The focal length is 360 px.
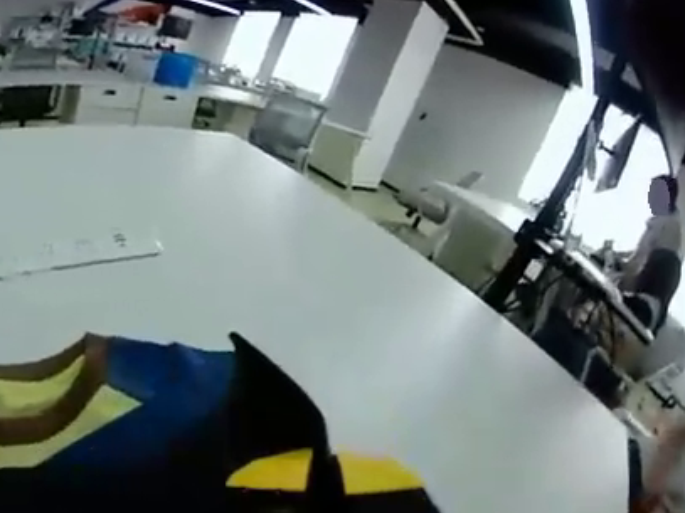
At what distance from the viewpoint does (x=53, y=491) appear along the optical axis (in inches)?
3.98

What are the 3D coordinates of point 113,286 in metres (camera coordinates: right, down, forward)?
(-0.197, 0.020, 0.261)

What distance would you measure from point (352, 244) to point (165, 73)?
7.772 ft

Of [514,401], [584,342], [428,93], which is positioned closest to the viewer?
[514,401]

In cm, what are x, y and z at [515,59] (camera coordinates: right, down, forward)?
(242.9, -283.0, 400.7)

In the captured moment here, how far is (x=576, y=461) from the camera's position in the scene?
11.28 inches

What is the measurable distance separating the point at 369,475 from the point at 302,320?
243 millimetres

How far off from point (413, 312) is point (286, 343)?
197 millimetres

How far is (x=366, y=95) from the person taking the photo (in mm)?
4074

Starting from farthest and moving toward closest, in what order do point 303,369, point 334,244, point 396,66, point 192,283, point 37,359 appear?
1. point 396,66
2. point 334,244
3. point 192,283
4. point 303,369
5. point 37,359

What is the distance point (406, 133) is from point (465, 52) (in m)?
1.61

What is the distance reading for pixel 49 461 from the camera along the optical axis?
114 mm

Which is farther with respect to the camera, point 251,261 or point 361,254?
point 361,254

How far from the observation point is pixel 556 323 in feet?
5.38

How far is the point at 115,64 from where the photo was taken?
4062mm

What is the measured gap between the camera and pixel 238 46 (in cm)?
622.2

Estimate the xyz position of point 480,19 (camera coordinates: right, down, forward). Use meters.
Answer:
(1.787, -3.102, 3.573)

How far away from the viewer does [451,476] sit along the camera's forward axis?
0.736ft

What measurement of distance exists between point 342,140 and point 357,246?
143.23 inches

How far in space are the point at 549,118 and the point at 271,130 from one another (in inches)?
143.41

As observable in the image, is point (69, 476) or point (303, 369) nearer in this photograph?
point (69, 476)

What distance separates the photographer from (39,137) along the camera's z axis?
0.50m

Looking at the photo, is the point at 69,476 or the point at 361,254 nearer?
the point at 69,476
